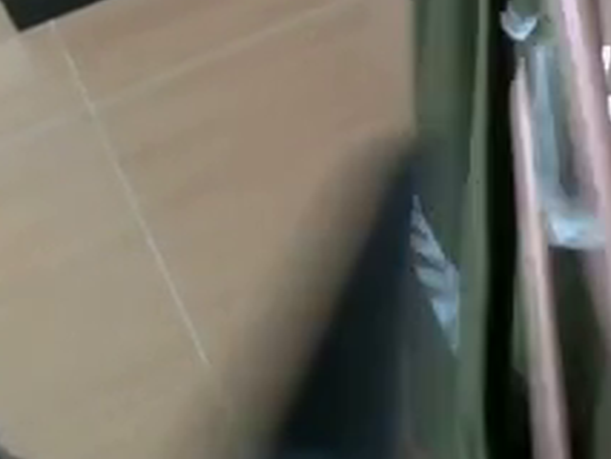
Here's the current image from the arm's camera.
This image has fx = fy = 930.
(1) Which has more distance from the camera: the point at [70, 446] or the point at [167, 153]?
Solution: The point at [167, 153] is farther.
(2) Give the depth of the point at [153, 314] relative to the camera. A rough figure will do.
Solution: 1.4m from the camera.
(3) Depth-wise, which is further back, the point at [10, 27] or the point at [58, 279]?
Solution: The point at [10, 27], I'd say.
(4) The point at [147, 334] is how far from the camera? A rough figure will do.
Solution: I'd estimate 1.4m.
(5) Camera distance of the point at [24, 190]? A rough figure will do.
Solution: About 1.6m.
